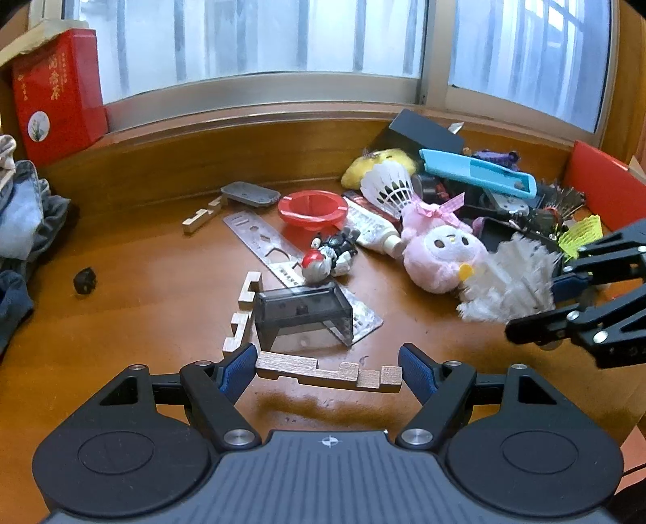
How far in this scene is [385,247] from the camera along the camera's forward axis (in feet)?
0.845

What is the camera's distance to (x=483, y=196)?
0.321 m

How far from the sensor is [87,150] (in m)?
0.275

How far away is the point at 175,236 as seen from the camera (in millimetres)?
286

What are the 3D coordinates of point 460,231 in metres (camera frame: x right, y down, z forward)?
(0.105, -0.036, 0.229)

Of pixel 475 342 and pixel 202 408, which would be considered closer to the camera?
pixel 202 408

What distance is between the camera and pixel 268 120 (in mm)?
330

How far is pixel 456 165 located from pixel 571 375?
0.246 metres

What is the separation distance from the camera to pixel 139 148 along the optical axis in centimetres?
29.2

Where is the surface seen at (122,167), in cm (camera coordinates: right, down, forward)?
(-26.1, -13.7, 29.6)

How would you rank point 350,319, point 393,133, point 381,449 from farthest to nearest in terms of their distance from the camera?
1. point 393,133
2. point 350,319
3. point 381,449

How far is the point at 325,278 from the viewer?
240mm

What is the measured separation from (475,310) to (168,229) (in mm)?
305

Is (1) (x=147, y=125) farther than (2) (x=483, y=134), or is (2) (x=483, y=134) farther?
(2) (x=483, y=134)

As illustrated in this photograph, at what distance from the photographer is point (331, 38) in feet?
1.509

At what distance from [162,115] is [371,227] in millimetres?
379

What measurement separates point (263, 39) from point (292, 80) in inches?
5.90

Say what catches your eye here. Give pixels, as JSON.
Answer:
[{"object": "notched wooden block", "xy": [328, 369]}]
